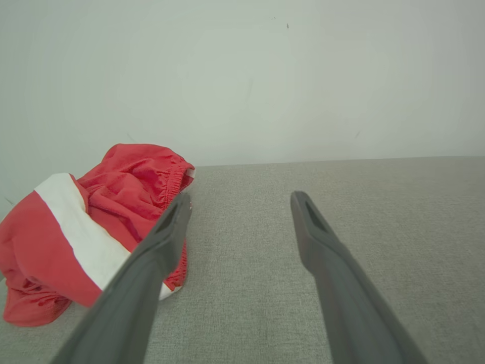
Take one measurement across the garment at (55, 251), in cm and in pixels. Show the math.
Actual size: about 24.8 cm
Edges: (3, 317), (142, 144)
Apparent size = sqrt((142 - 3)^2 + (317 - 144)^2) = 222 px
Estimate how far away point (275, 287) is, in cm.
24.0
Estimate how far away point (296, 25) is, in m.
0.50
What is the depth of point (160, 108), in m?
0.59
